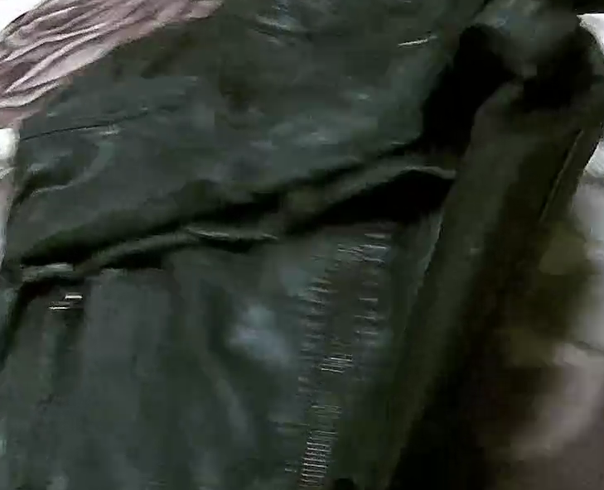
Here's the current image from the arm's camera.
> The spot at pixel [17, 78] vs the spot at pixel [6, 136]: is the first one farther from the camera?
yes
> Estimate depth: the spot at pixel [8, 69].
It's about 21.5 in away.
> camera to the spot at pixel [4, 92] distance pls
Somewhere near 20.1 in.
